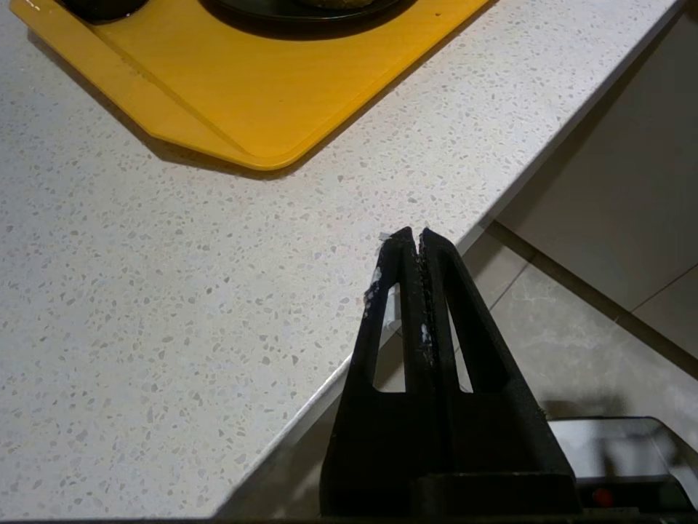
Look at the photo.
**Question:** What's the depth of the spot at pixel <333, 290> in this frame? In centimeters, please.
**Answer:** 26.7 cm

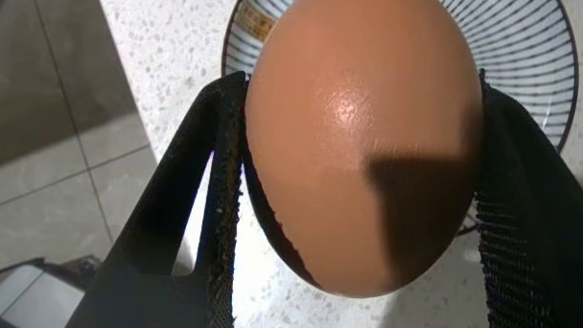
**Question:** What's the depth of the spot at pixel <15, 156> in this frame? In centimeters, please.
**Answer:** 126.1 cm

